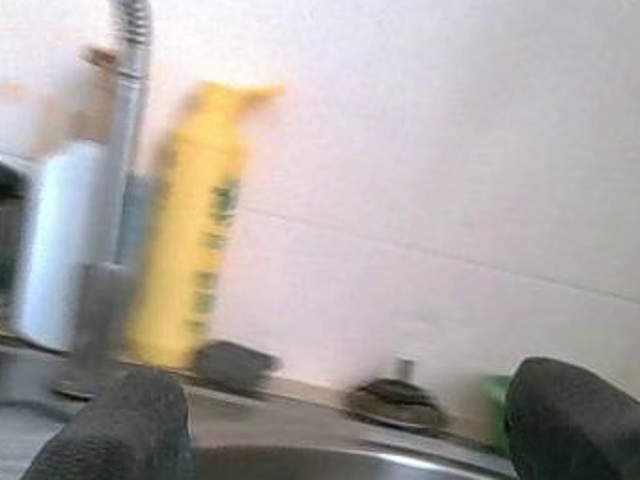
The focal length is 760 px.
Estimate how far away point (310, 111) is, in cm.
53.5
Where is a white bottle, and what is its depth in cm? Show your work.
Position in the image: (68, 232)
Edge pixels: (51, 349), (99, 50)
Size in the image = sqrt((99 - 51)^2 + (349 - 50)^2) = 303 px
Actual size: about 18.8 cm
Depth = focal length * actual size / size in the image = 760 * 18.8 / 303 = 47.2 cm
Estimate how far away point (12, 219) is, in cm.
48.5
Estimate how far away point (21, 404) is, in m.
0.38
